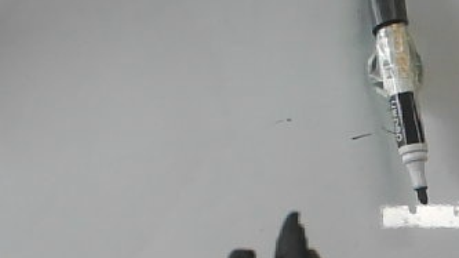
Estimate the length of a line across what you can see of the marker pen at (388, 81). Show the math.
Physical size ≈ 2.8 cm
Edge pixels: (370, 83), (420, 80)
Size in the image = √((420 - 370)² + (83 - 80)²) = 50 px
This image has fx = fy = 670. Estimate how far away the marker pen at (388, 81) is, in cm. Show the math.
Distance from the camera = focal length · physical size / size in the image = 670 · 2.8 / 50 = 37.5 cm
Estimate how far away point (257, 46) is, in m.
0.392
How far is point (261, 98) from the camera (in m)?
0.386
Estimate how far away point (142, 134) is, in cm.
38.7
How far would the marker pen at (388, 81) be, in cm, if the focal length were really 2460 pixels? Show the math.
Distance from the camera = focal length · physical size / size in the image = 2460 · 2.8 / 50 = 137.8 cm
